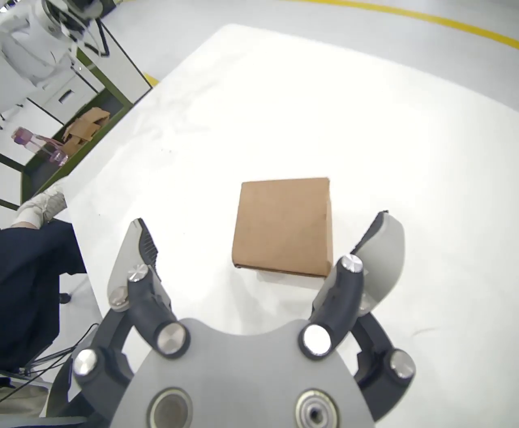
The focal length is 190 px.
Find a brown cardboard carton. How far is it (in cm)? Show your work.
Pixel: (284, 222)
Endpoints: (282, 180), (282, 271)
Span in pixels = 271 - 180 = 91 px
Real span ~ 7.9 cm
Depth = focal length * real span / span in pixels = 190 * 7.9 / 91 = 16.5 cm
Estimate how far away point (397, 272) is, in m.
0.079
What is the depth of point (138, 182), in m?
0.355
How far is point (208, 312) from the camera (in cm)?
23.9
